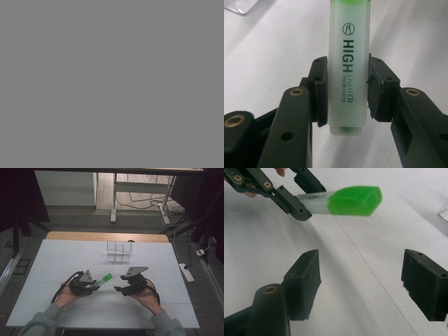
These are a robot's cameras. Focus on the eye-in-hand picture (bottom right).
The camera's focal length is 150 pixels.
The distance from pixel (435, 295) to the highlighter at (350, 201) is 0.09 m.
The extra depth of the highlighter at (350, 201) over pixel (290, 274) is 0.05 m.
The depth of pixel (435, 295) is 0.07 m.
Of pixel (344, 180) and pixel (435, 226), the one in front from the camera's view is pixel (435, 226).
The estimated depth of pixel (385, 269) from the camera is 0.19 m.
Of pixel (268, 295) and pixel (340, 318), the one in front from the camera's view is pixel (268, 295).
